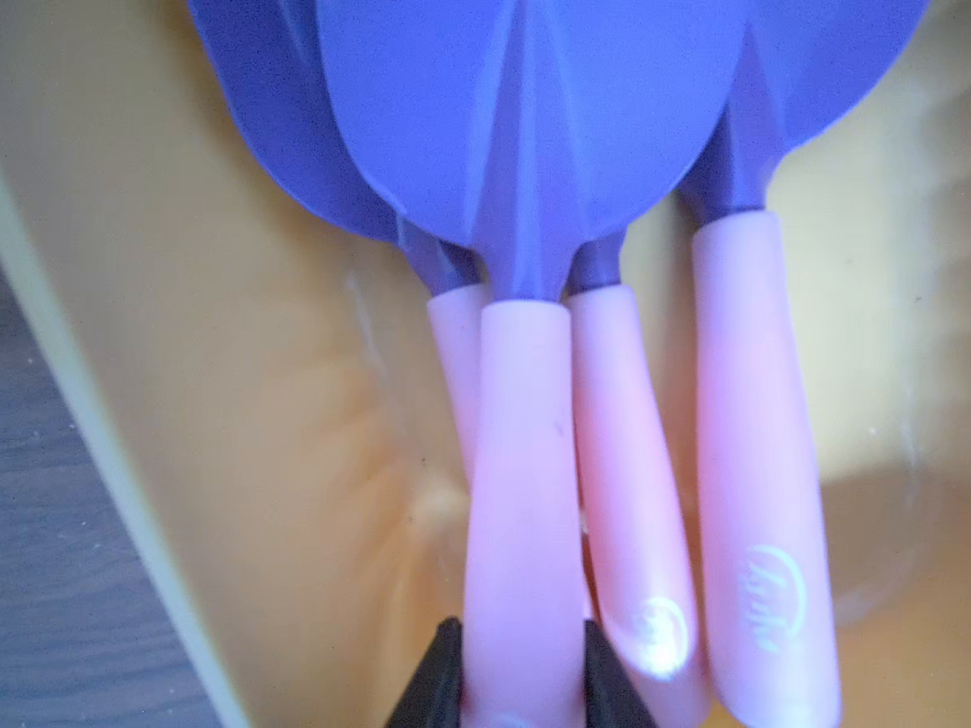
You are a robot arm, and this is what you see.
Q1. Are my fingertips within 100 mm of the purple shovel at [818, 51]? Answer in JSON.
A1. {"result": false}

